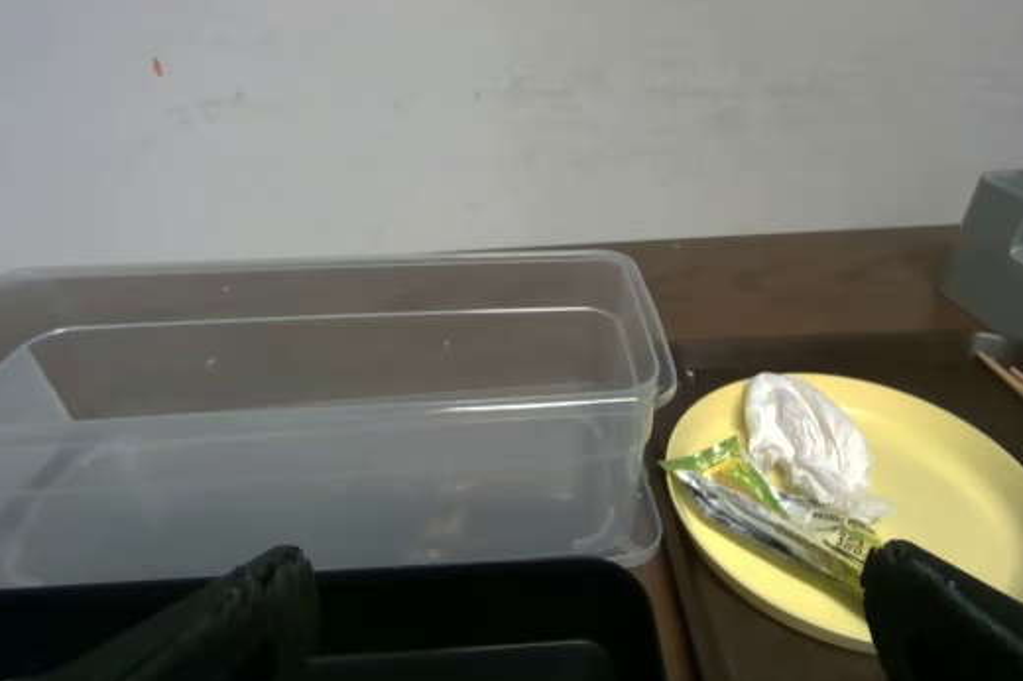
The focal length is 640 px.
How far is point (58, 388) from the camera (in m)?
0.331
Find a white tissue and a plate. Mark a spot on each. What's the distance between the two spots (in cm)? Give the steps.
White tissue: at (807, 443), depth ~ 33.4 cm
Plate: at (972, 510), depth ~ 32.2 cm
Difference across the image ~ 8.7 cm
Depth difference = 33.4 - 32.2 = 1.2 cm
Straight-line distance = sqrt(difference across the image**2 + depth difference**2) = sqrt(8.7**2 + 1.2**2) = 8.8 cm
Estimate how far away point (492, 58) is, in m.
0.520
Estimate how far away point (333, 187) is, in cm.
54.9
